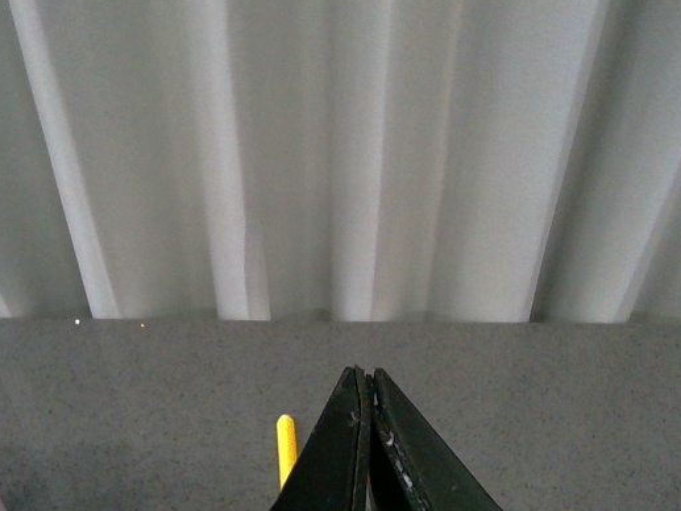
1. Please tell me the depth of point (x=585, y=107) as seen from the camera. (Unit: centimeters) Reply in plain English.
The camera is 53.1cm from point (x=585, y=107).
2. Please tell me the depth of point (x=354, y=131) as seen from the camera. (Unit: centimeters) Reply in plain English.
51.8cm, roughly.
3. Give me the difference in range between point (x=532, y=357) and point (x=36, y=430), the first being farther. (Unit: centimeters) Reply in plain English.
Looks like 11.5cm.
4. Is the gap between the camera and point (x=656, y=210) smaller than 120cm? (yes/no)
Yes.
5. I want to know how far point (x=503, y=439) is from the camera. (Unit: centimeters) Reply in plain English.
About 47.8cm.
